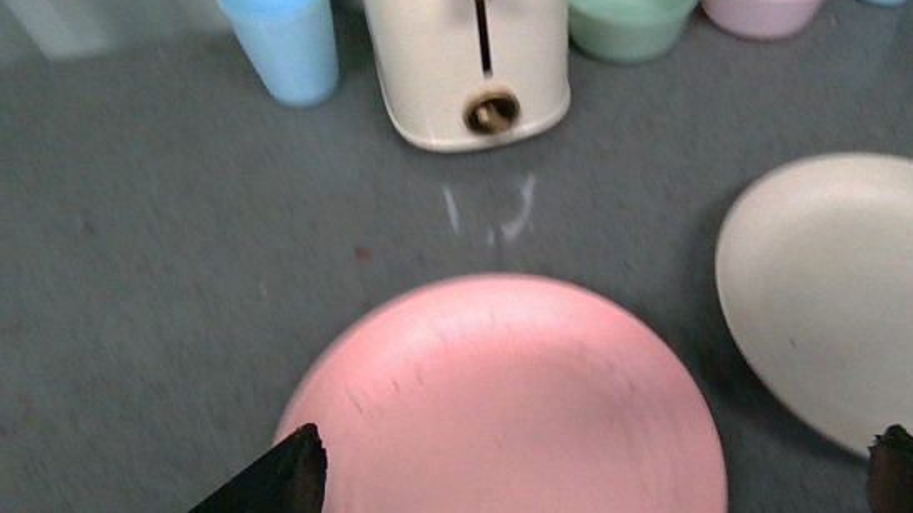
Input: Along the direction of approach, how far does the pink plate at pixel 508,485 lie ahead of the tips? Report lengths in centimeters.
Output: The pink plate at pixel 508,485 is 17.9 cm ahead.
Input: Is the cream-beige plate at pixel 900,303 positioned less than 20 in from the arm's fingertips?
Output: yep
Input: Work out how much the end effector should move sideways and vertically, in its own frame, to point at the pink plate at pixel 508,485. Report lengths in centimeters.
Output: The sideways and vertical offset from the gripper's axis to the pink plate at pixel 508,485 is 2.1 cm left and 18.4 cm down.
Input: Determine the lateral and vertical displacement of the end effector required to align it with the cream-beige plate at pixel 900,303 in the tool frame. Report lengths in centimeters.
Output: It's 21.7 cm right and 13.0 cm down in the gripper's frame.
